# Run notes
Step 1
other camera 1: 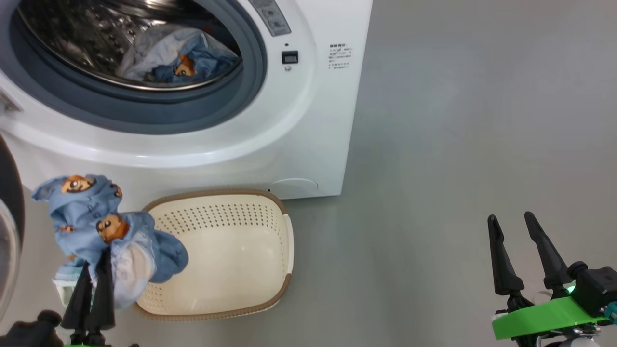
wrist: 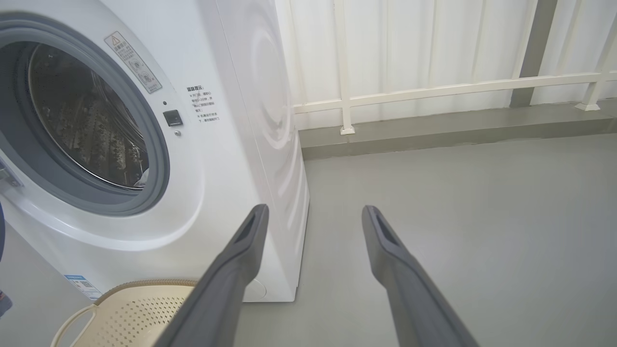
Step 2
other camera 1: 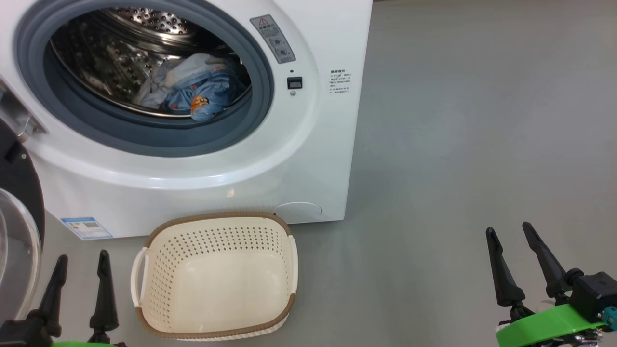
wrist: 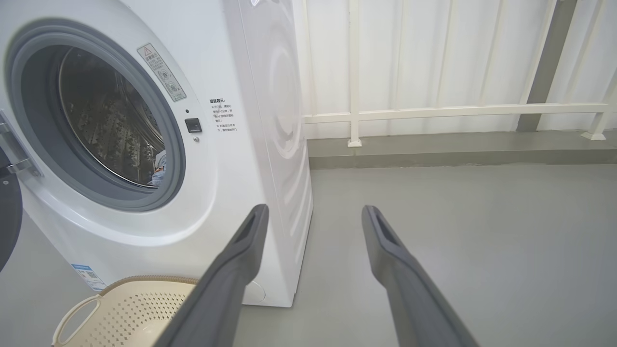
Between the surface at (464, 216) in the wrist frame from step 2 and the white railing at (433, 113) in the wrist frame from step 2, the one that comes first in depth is the surface at (464, 216) in the wrist frame from step 2.
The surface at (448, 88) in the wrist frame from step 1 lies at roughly 111.2 centimetres from the camera.
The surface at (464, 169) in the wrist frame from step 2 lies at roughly 108.5 centimetres from the camera.
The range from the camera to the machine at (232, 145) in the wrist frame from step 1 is 33.8 centimetres.
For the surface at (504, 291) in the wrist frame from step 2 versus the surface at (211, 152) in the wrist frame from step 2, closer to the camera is the surface at (211, 152) in the wrist frame from step 2.
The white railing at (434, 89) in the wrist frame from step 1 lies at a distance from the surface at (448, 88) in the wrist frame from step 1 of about 6.5 centimetres.
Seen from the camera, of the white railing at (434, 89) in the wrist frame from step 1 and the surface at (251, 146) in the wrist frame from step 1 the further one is the white railing at (434, 89) in the wrist frame from step 1.
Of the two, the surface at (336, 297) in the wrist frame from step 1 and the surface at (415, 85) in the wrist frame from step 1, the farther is the surface at (415, 85) in the wrist frame from step 1.
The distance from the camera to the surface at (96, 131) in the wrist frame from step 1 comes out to 66.5 centimetres.
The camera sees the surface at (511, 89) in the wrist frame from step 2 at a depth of 107.5 centimetres.
